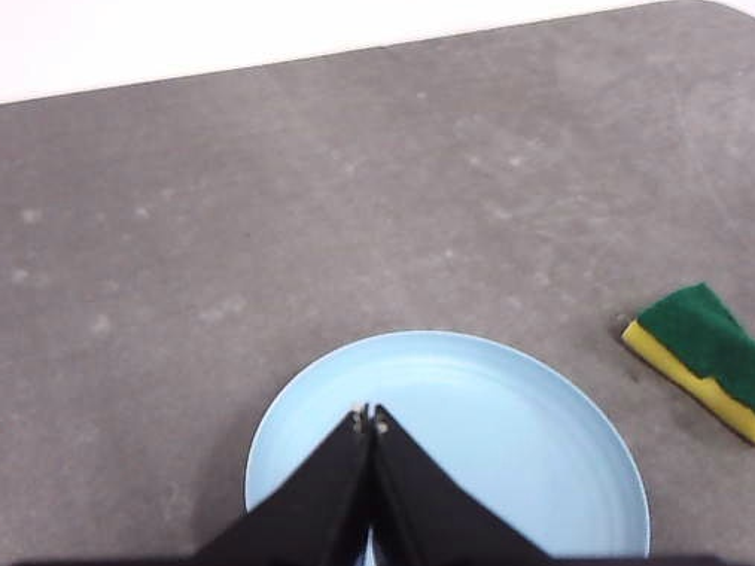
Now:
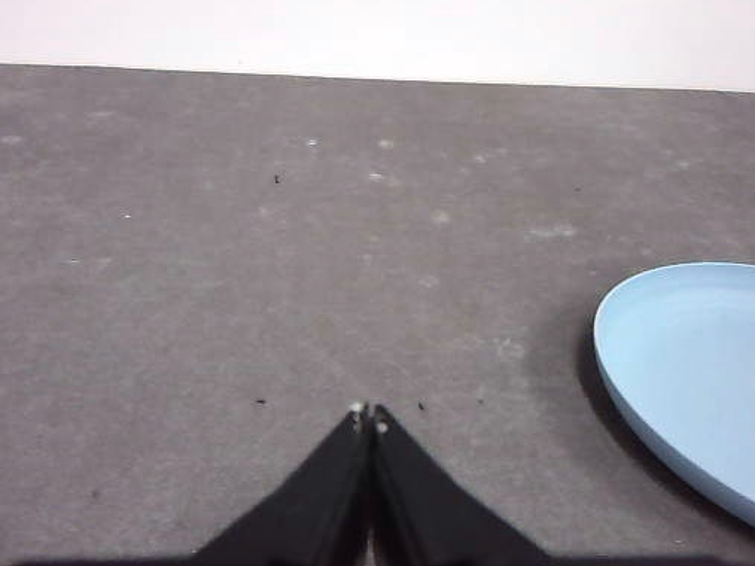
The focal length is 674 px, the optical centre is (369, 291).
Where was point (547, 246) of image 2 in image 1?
[216, 334]
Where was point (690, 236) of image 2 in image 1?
[352, 275]
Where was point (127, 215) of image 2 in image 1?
out of view
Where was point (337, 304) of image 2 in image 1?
out of view
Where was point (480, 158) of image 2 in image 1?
[143, 212]
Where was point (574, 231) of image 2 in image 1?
[243, 303]
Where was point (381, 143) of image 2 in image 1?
[26, 216]
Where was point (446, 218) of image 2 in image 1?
[106, 323]
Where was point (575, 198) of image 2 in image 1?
[244, 251]
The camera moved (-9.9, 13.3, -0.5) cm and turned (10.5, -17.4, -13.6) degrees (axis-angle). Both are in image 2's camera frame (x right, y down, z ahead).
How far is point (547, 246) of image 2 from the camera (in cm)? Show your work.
In image 1: (216, 334)
Lens distortion: small
Without the rotation = (216, 334) rotated by (-10.5, 17.4, 13.6) degrees = (400, 445)
Shift in y = 445 - 246 = 199 px
Pixels from centre = 445 - 291 = 154 px
Depth = (focal length × move down - pixels from centre × move ahead) / shift = (674 × 13.3 - 154 × (-0.5)) / 199 = (8964.2 - (-77)) / 199 = 9041.2 / 199 = 45.4 cm
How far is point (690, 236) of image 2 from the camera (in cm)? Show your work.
In image 1: (352, 275)
Lens distortion: small
Without the rotation = (352, 275) rotated by (-10.5, 17.4, 13.6) degrees = (551, 423)
Shift in y = 423 - 236 = 187 px
Pixels from centre = 423 - 291 = 132 px
Depth = (focal length × move down - pixels from centre × move ahead) / shift = (674 × 13.3 - 132 × (-0.5)) / 187 = (8964.2 - (-66)) / 187 = 9030.2 / 187 = 48.3 cm
